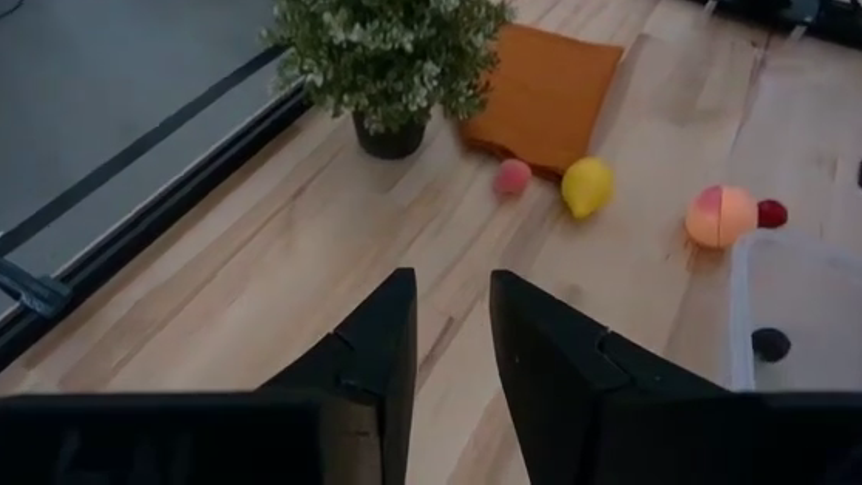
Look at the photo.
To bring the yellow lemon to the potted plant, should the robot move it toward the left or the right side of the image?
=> Left.
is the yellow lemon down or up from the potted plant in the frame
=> Down.
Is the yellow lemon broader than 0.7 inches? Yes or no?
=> Yes.
